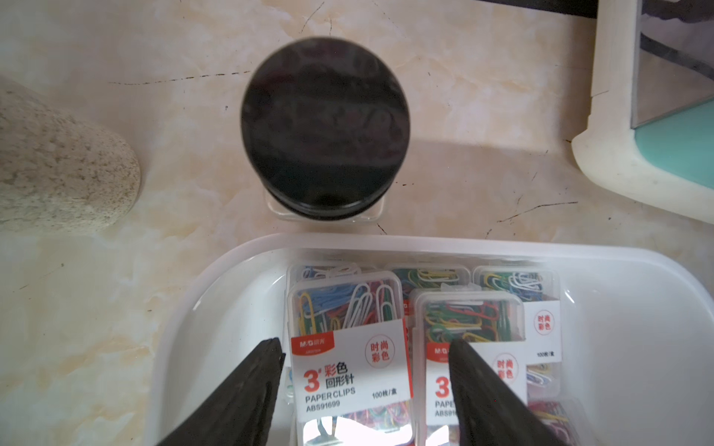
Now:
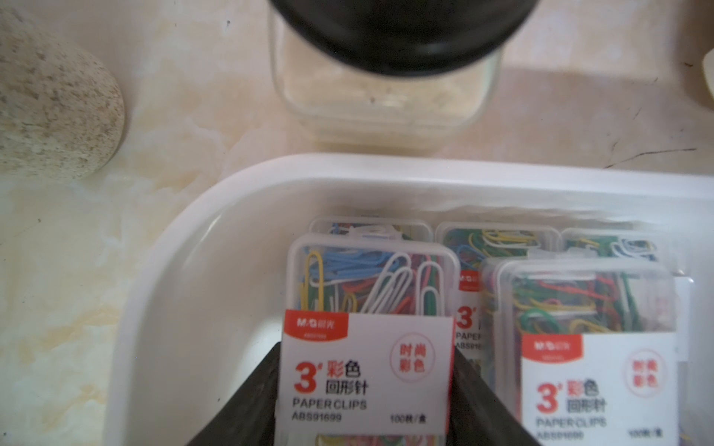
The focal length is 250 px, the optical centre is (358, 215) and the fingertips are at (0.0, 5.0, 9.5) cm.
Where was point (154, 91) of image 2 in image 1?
[165, 160]
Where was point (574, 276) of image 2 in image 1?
[470, 303]
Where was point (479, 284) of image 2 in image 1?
[408, 309]
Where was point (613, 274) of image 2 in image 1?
[494, 302]
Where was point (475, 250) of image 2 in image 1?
[412, 283]
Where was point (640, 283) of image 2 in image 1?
[510, 307]
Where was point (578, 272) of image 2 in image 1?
[472, 300]
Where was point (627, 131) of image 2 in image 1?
[528, 189]
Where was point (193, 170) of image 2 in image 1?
[194, 222]
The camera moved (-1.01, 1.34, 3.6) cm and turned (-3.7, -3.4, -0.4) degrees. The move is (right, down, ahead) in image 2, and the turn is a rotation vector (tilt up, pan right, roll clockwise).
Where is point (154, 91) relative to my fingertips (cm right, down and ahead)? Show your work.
Same point in image 1: (165, 160)
Lens distortion: small
Corrected for the turn = (165, 160) rotated by (3.7, 3.4, 0.4) degrees = (185, 144)
Parallax in y = 144 - 91 = 53 px
Pixels from centre = 144 - 215 = -71 px
Depth = (focal length · move down - pixels from centre · move ahead) / parallax = (250 · 1.34 - (-71) · 3.6) / 53 = (335 - (-255.6)) / 53 = 590.6 / 53 = 11.1 cm
Right of the camera ≈ -9.1 cm
Down from the camera ≈ -5.2 cm
From the fingertips = (right, down, depth) - fingertips = (-9.1, -5.2, 11.1) - (0.0, 5.0, 9.5) = (-9.1, -10.2, 1.6) cm
Is that point where the fingertips would close? no
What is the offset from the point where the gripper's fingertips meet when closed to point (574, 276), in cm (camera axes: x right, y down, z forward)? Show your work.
Same point in image 1: (470, 303)
Lens distortion: small
Corrected for the turn = (470, 303) rotated by (3.7, 3.4, 0.4) degrees = (485, 288)
Parallax in x = 485 - 574 = -89 px
Pixels from centre = 485 - 358 = 127 px
Depth = (focal length · move right - pixels from centre · move ahead) / parallax = (250 · (-1.01) - 127 · 3.6) / (-89) = (-252.5 - 457.2) / (-89) = -709.7 / (-89) = 8.0 cm
Right of the camera = (x - centre x) · depth / focal length = (574 - 358) · 8.0 / 250 = 6.9 cm
Down from the camera = (y - centre y) · depth / focal length = (276 - 215) · 8.0 / 250 = 2.0 cm
From the fingertips = (right, down, depth) - fingertips = (6.9, 2.0, 8.0) - (0.0, 5.0, 9.5) = (6.9, -3.0, -1.5) cm
Is that point where the fingertips would close? no
